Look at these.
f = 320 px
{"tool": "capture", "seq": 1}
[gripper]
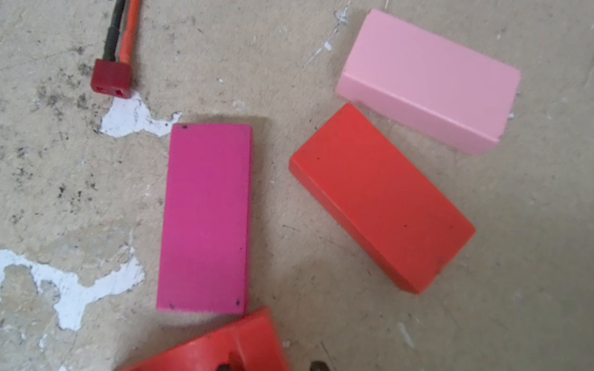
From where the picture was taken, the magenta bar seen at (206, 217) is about 10.4 cm away.
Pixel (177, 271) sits 10.0 cm from the camera.
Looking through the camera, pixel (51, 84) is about 12.5 cm away.
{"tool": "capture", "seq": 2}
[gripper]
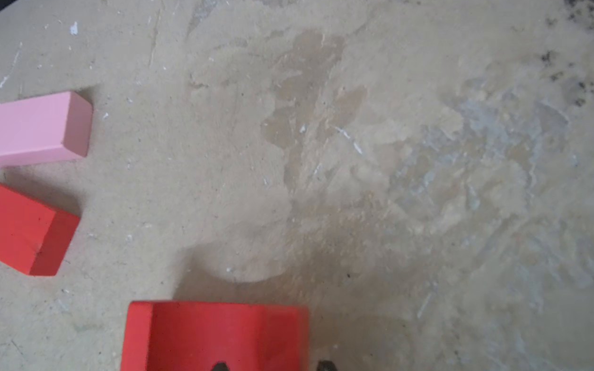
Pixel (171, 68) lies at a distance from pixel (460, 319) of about 16.9 cm.
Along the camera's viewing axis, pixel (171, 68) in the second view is 16.7 cm out.
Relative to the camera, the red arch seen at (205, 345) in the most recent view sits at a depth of 10.8 cm.
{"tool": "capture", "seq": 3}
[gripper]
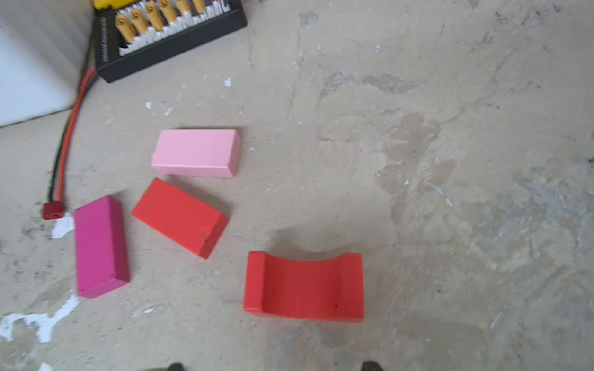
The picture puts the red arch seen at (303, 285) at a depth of 16.8 cm.
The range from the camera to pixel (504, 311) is 17.2 cm.
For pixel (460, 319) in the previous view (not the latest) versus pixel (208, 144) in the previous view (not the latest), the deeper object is pixel (208, 144) in the previous view (not the latest).
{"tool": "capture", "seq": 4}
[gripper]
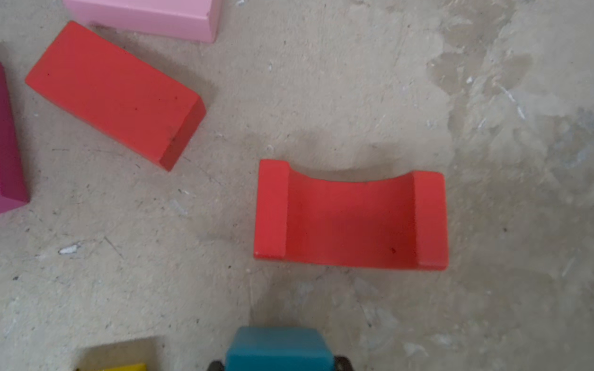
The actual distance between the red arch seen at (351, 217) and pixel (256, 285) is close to 4.4 cm.
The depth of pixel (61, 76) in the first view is 12.6 cm.
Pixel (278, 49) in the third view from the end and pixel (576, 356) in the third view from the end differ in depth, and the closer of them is pixel (576, 356) in the third view from the end.
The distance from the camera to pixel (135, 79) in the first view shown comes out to 12.9 cm.
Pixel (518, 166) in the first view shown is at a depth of 13.4 cm.
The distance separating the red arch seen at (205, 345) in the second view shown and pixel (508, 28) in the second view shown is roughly 17.0 cm.
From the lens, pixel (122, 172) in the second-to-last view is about 24.2 cm away.
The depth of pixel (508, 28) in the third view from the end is 14.5 cm.
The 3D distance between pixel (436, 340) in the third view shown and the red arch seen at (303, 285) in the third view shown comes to 7.4 cm.
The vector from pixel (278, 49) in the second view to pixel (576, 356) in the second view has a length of 16.1 cm.
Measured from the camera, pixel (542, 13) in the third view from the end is 14.5 cm away.
